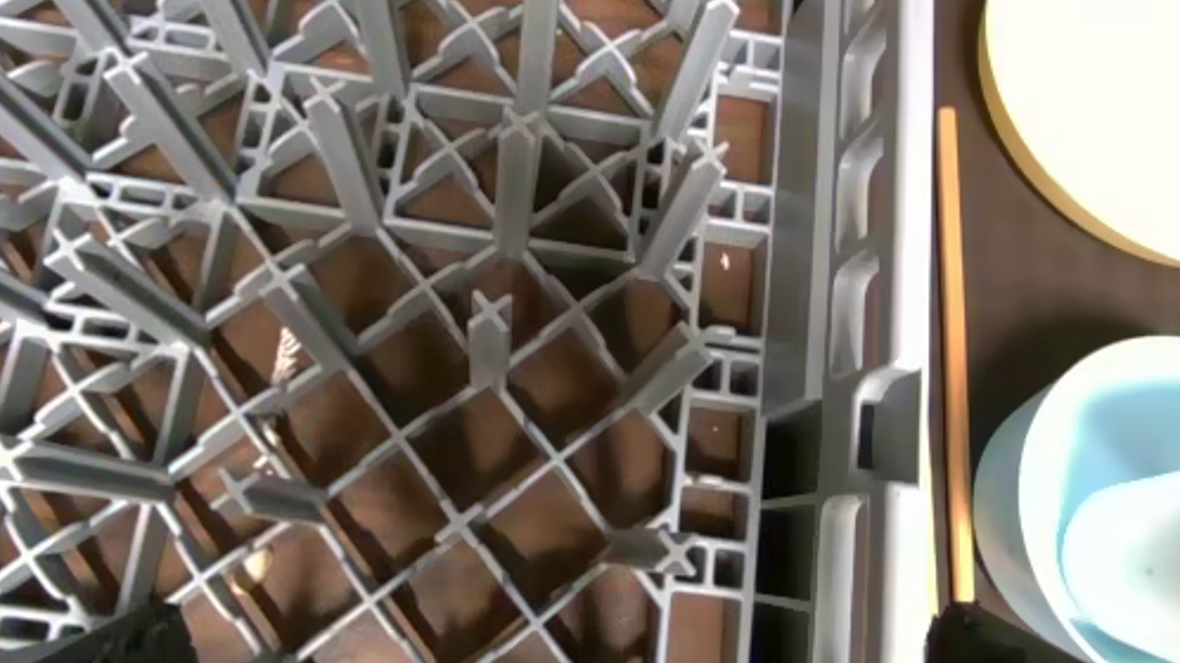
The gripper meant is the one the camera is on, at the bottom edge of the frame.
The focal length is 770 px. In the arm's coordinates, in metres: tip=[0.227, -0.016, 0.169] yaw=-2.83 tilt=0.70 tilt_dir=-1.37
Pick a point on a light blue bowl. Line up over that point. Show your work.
Light blue bowl: pixel (1166, 406)
Going straight down, the gripper lands at: (502, 594)
Offset right in the picture ≈ 0.231 m
Offset up in the picture ≈ 0.065 m
Picture right, in the arm's axes = (cos(yaw), sin(yaw)) = (cos(-2.83), sin(-2.83)) = (-0.952, -0.307)
Picture up, in the arm's axes = (-sin(yaw), cos(yaw)) = (0.307, -0.952)
Move = offset right · picture right + offset up · picture up = 0.231 · (-0.952, -0.307) + 0.065 · (0.307, -0.952) = (-0.200, -0.133) m
Goal = tip + move = (0.227, -0.016) + (-0.200, -0.133) = (0.027, -0.149) m
Length of the move = √((-0.200)² + (-0.133)²) = 0.240 m
Lined up before the move (within 0.02 m)? 0.240 ≥ 0.02, so no
